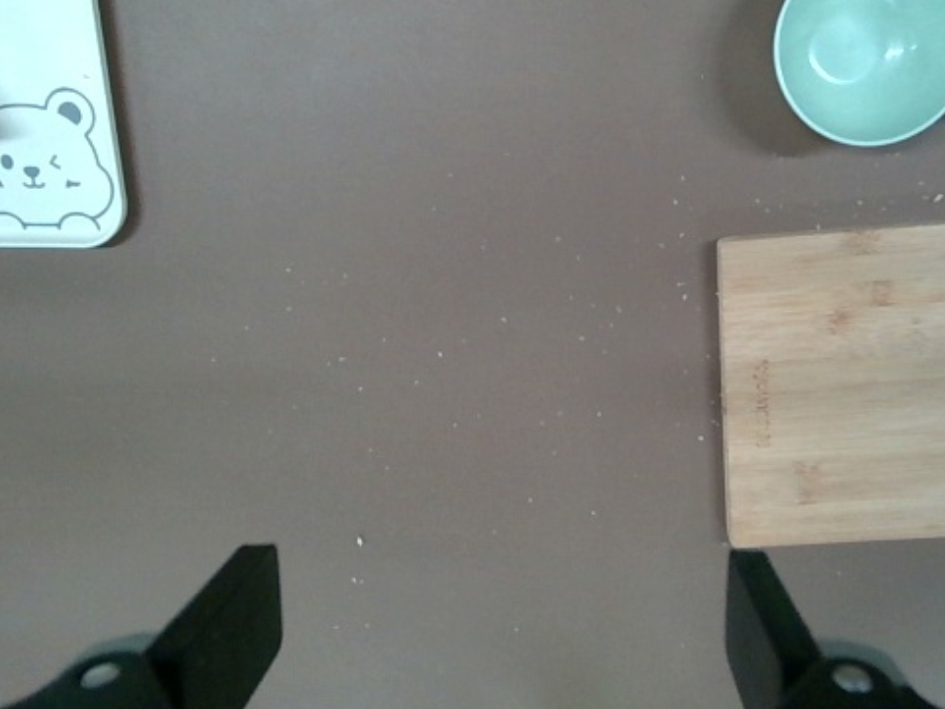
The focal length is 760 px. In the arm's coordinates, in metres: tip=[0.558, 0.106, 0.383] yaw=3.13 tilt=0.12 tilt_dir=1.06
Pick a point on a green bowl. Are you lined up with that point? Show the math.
Green bowl: at (877, 34)
Where the gripper would land: (572, 255)
Error right in the picture ≈ 0.195 m
Error up in the picture ≈ 0.144 m
Picture right, in the arm's axes = (cos(yaw), sin(yaw)) = (cos(3.13), sin(3.13)) = (-1.000, 0.012)
Picture up, in the arm's axes = (-sin(yaw), cos(yaw)) = (-0.012, -1.000)
Move = error right · picture right + error up · picture up = 0.195 · (-1.000, 0.012) + 0.144 · (-0.012, -1.000) = (-0.197, -0.142) m
New position = tip + move = (0.558, 0.106) + (-0.197, -0.142) = (0.361, -0.036) m
Length of the move = √((-0.197)² + (-0.142)²) = 0.243 m
Lined up (within 0.02 m)? 0.243 ≥ 0.02, so no
